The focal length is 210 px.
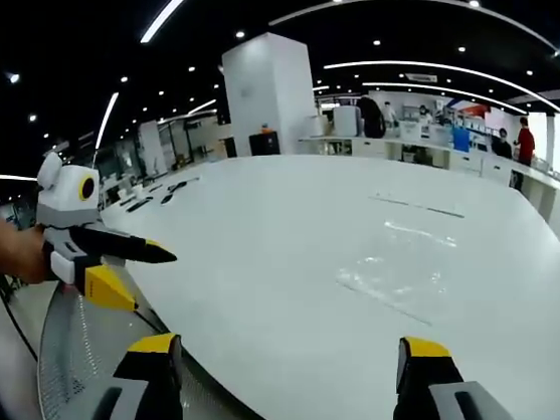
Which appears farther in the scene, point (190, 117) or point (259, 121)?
point (190, 117)

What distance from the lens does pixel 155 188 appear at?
1.319 meters

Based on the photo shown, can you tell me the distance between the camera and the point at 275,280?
1.067 ft

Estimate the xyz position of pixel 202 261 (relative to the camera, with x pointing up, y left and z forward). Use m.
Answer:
(-0.102, 0.158, 0.404)

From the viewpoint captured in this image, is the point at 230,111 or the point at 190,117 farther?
the point at 190,117

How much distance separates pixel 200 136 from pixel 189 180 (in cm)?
521.0

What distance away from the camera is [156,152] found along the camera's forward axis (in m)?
5.382

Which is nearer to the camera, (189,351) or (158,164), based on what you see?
(189,351)

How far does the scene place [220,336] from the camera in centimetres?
23.5

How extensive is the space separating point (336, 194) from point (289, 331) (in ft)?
1.576

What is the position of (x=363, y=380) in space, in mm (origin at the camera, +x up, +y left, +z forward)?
(-171, -85, 153)

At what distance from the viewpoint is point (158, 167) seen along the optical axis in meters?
5.476

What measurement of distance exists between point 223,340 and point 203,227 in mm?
374

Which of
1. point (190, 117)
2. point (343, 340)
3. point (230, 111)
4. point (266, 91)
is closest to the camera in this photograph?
point (343, 340)

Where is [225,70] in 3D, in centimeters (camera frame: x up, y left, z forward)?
(275.6, 106.1, 342.3)

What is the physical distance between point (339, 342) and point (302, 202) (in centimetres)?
44.4

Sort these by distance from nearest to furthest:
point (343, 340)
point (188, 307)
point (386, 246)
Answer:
point (343, 340)
point (188, 307)
point (386, 246)

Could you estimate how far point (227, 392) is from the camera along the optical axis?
0.162m

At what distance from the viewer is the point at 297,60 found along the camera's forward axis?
3.133m

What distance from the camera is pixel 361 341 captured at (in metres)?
0.199

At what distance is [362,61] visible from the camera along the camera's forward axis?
4239 millimetres

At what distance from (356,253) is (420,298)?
0.146 meters

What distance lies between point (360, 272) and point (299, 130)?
11.175 ft
